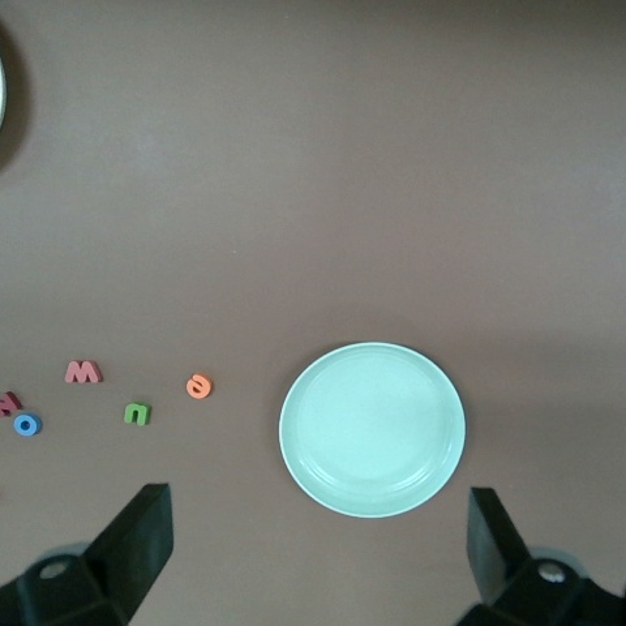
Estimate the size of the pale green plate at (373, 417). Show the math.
Physical span ≈ 19.9 cm
Edges: (279, 430), (464, 430)
Span in the image = 464 - 279 = 185 px
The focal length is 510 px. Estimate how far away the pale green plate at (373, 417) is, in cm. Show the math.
Distance from the camera = focal length · physical span / span in the image = 510 · 19.9 / 185 = 54.9 cm
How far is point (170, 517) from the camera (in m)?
0.156
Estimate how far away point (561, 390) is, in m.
0.556
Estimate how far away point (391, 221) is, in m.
0.527
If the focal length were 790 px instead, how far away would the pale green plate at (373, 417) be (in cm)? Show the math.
Distance from the camera = focal length · physical span / span in the image = 790 · 19.9 / 185 = 85.0 cm
